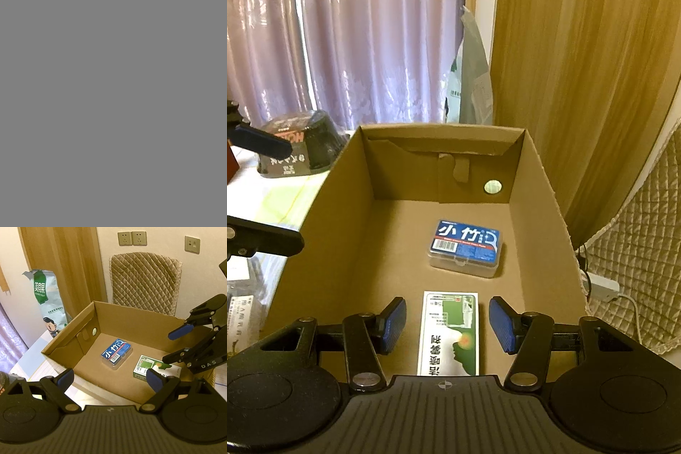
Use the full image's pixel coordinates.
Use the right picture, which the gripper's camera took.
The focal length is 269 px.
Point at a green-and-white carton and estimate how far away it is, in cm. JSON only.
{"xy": [448, 334], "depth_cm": 23.9}
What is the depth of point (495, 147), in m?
0.314
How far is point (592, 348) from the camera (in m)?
0.064
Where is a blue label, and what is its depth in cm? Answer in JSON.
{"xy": [465, 250], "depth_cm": 30.0}
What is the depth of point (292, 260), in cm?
17.8
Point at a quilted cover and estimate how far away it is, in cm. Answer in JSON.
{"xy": [661, 241], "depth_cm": 47.1}
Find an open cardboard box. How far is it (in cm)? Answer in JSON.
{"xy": [546, 223], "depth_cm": 23.5}
